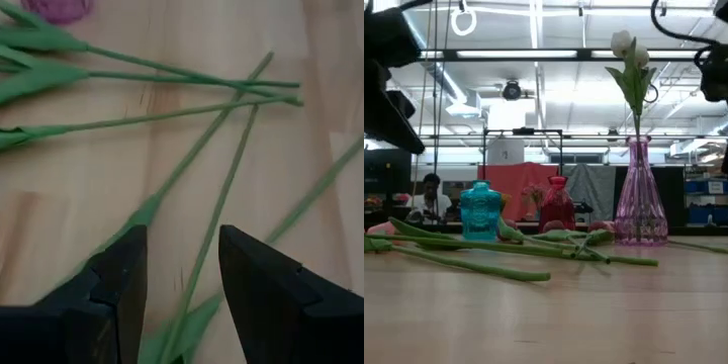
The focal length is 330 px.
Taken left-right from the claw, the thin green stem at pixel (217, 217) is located 31 mm right.
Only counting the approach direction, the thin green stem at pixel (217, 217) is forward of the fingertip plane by 107 mm.
